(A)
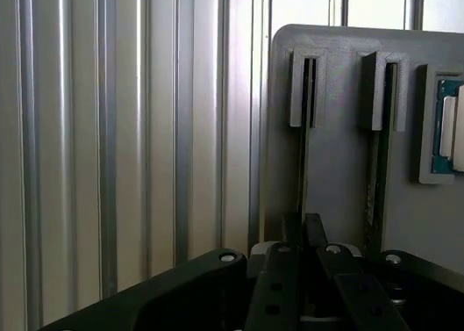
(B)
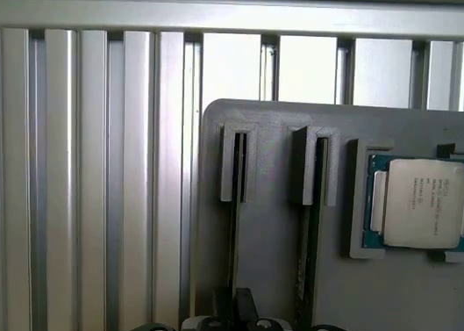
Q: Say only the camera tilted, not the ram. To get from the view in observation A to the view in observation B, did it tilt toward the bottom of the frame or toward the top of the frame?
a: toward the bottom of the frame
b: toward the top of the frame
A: b
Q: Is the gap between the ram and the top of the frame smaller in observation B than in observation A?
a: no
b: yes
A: a
